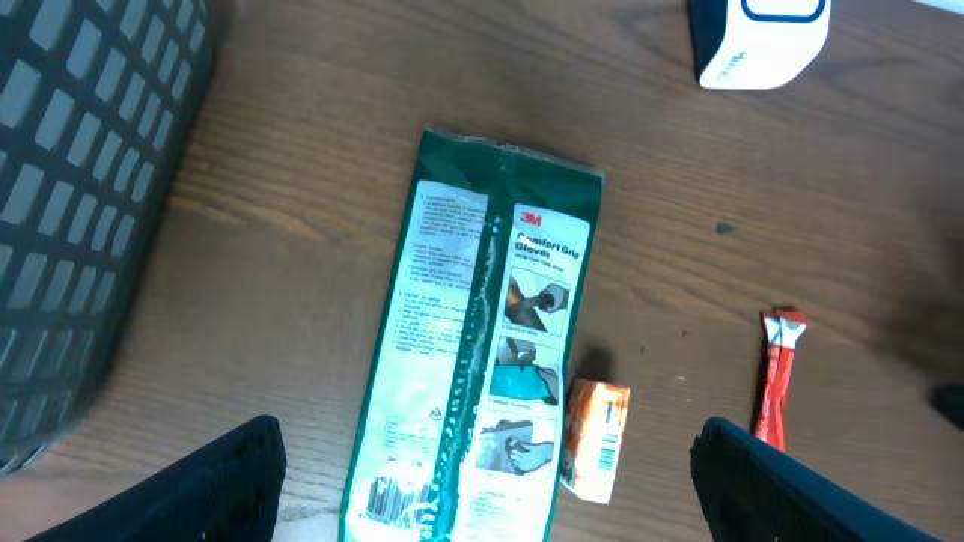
Q1. Tell me the move, in the camera's own directions (left/right, up/down, forward/back), that brings the small orange box at column 597, row 399 to where the green glove package at column 454, row 471 is. Give it in cm. Round it.
A1. Left 9 centimeters, then down 4 centimeters, then back 1 centimeter.

Q2. With fingers that open to 2 centimeters, is the small orange box at column 597, row 399 narrow enough for the gripper to close around it? True or false?
A2. False.

